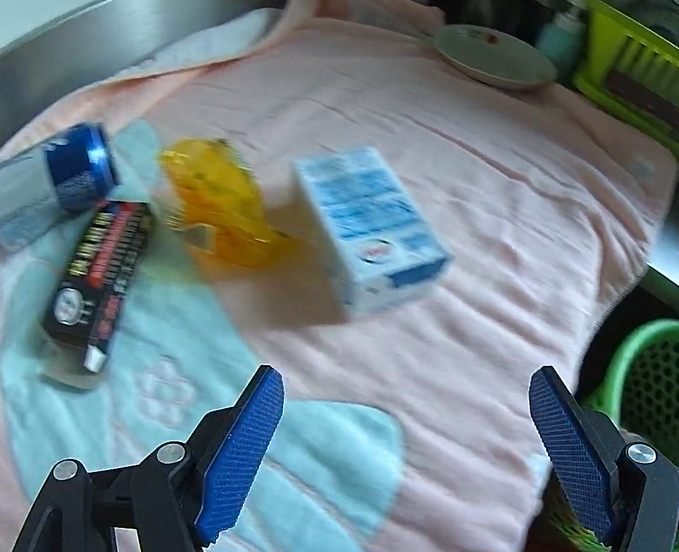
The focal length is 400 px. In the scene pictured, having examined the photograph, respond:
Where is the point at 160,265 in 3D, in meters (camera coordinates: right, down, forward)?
(-0.122, -0.006, 0.254)

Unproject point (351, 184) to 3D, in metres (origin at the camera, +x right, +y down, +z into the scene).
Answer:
(0.007, -0.059, 0.255)

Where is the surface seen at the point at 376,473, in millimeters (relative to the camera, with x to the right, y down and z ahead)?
(16, 103, 191)

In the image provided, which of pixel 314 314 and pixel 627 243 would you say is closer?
pixel 314 314

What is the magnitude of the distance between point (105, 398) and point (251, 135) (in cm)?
24.6

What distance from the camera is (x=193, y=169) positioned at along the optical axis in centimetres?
23.9

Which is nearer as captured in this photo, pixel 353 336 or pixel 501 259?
pixel 353 336

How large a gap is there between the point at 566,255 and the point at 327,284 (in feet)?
0.646

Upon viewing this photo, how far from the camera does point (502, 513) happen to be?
17.9 centimetres

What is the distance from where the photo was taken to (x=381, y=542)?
0.170 meters

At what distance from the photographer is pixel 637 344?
288 mm

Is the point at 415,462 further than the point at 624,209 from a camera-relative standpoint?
No

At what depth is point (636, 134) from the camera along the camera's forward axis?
37.4 cm

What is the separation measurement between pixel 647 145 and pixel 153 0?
0.607 metres

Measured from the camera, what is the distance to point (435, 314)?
0.824 feet

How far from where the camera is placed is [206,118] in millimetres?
353

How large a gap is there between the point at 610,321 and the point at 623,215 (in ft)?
0.380

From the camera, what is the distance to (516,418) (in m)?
0.212

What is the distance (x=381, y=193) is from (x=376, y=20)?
435 mm

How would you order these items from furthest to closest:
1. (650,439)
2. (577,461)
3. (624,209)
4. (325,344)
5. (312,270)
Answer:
(650,439) > (624,209) > (312,270) > (325,344) > (577,461)

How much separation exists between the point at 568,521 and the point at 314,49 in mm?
618

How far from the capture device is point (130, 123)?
342 millimetres

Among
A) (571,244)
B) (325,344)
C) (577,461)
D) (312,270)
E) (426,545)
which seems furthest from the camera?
(571,244)
